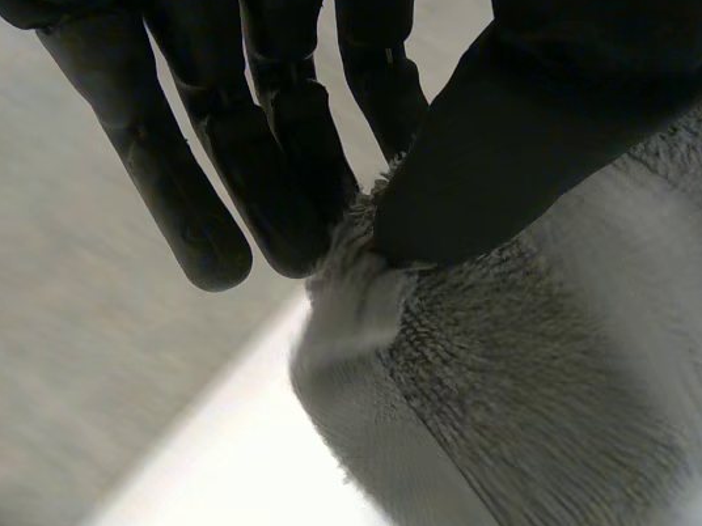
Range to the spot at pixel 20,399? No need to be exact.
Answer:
approximately 24 in
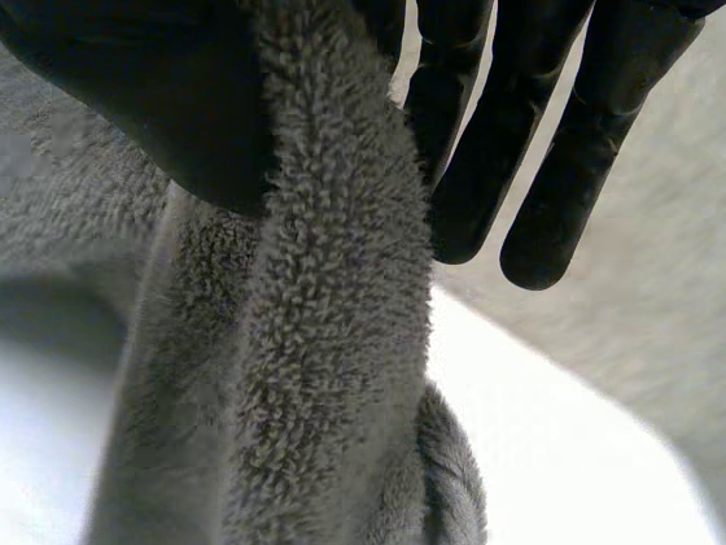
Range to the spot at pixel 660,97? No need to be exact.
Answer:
approximately 22 in
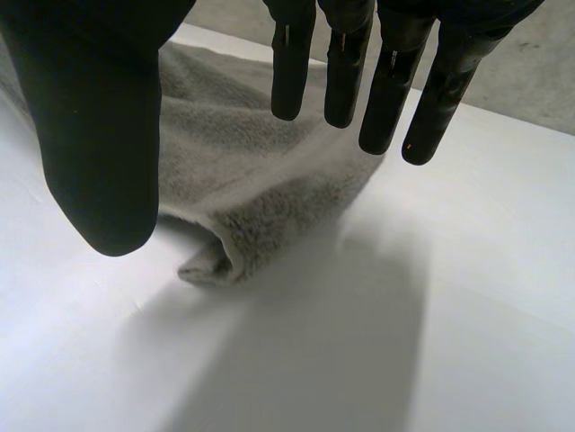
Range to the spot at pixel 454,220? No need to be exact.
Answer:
approximately 15 in
